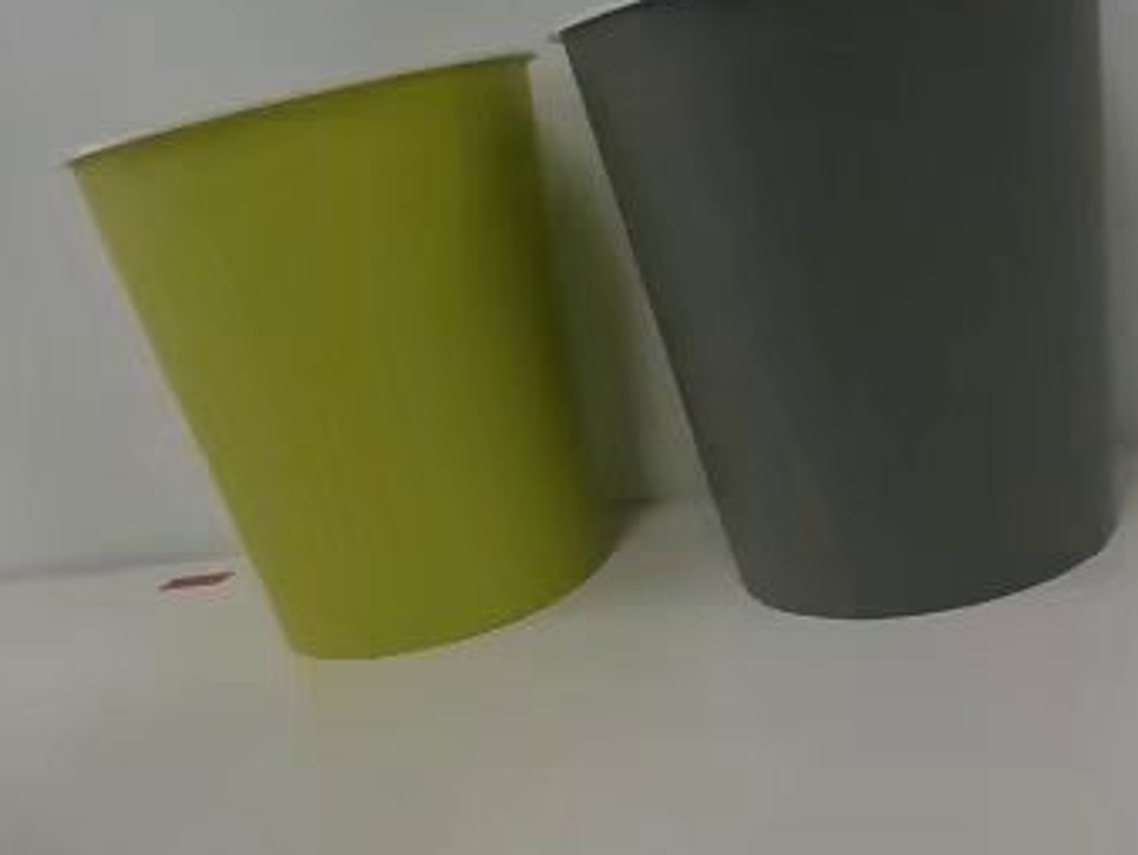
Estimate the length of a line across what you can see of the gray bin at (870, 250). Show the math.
Physical size ≈ 16.2 cm
Edges: (661, 328), (1101, 231)
Size in pixels = √((1101 - 661)² + (328 - 231)²) = 451 px
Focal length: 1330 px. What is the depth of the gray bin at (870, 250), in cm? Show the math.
Depth = focal length · physical size / size in pixels = 1330 · 16.2 / 451 = 47.8 cm
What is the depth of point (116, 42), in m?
0.679
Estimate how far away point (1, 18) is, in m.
0.692
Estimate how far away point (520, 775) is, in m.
0.440
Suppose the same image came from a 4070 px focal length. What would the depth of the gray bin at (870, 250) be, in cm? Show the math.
Depth = focal length · physical size / size in pixels = 4070 · 16.2 / 451 = 146.2 cm
